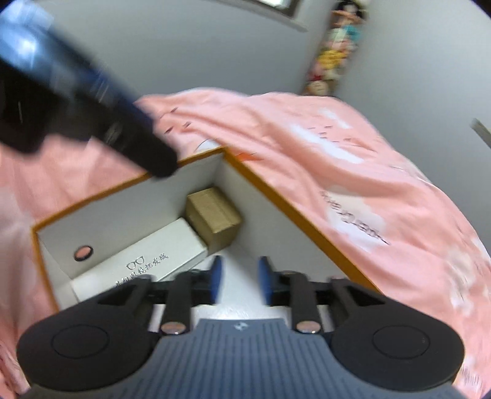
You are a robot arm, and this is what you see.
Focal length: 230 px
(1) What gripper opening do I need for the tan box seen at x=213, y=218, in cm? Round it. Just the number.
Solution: 6
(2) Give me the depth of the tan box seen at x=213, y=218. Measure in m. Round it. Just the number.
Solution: 0.26
